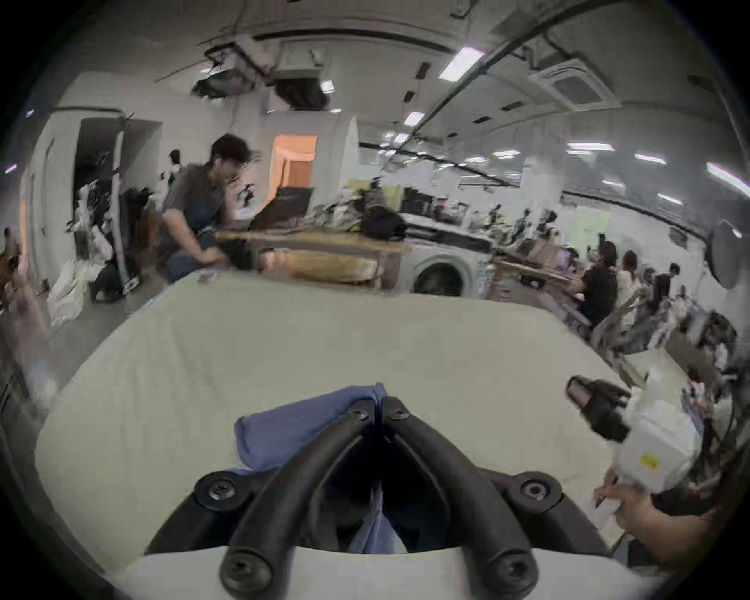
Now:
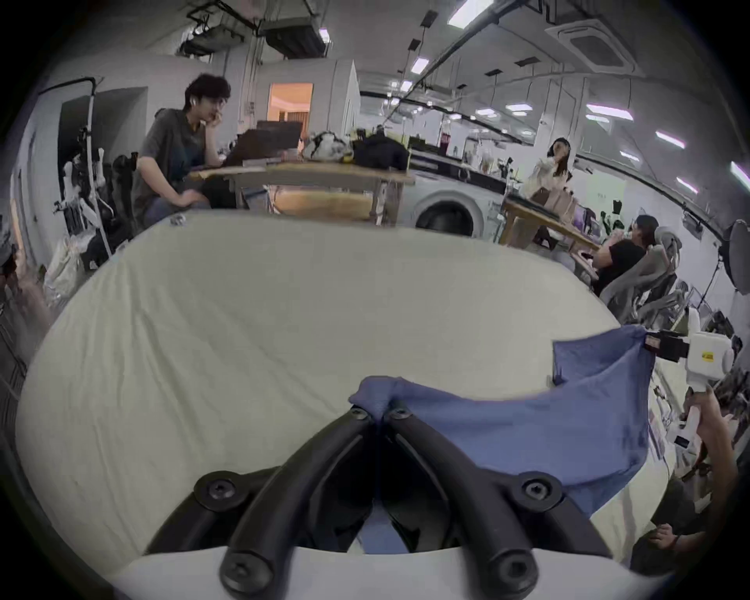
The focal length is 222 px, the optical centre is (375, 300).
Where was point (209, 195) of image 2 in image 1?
[228, 252]
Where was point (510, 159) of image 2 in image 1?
[498, 206]
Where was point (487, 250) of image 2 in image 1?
[475, 308]
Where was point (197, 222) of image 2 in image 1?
[223, 283]
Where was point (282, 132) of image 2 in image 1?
[298, 199]
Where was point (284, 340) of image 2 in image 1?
[325, 393]
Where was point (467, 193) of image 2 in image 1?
[457, 255]
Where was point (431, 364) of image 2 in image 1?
[430, 407]
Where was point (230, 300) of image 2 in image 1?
[277, 362]
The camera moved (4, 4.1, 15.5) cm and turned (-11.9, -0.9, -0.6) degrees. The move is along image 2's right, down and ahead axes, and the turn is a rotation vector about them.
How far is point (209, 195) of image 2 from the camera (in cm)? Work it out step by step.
In image 1: (228, 252)
Lens distortion: too large to triangulate
Depth by eye ≈ 82.7 cm
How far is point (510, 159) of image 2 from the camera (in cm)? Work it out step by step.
In image 1: (498, 206)
Lens distortion: too large to triangulate
Depth by eye ≈ 454.3 cm
